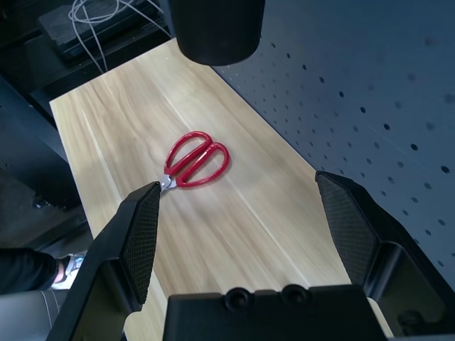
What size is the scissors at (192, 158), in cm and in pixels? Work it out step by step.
Real size ≈ 9.3 cm
Edges: (164, 165), (227, 151)
Apparent size = sqrt((227 - 164)^2 + (165 - 151)^2) = 65 px
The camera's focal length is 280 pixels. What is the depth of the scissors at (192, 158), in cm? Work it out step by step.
Depth = focal length * real size / apparent size = 280 * 9.3 / 65 = 40.1 cm
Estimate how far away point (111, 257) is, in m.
0.080
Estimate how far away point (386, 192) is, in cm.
25.8
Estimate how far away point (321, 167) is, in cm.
34.2
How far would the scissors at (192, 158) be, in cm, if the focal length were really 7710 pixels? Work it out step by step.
Depth = focal length * real size / apparent size = 7710 * 9.3 / 65 = 1103.1 cm
